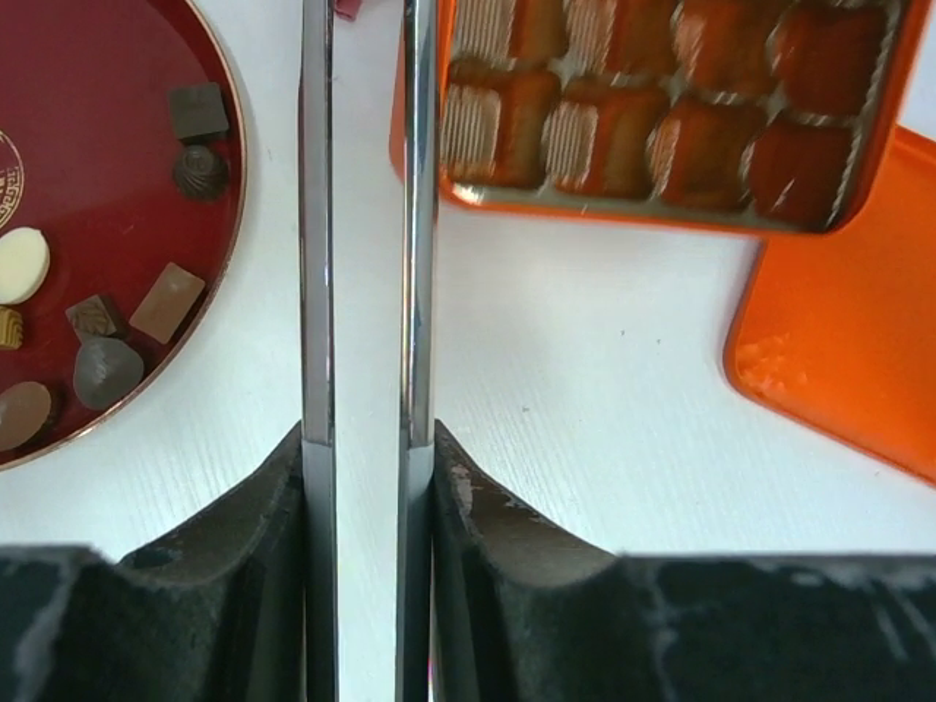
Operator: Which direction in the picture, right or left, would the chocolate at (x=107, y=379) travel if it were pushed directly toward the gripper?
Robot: right
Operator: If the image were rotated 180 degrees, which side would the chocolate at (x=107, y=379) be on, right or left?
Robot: right
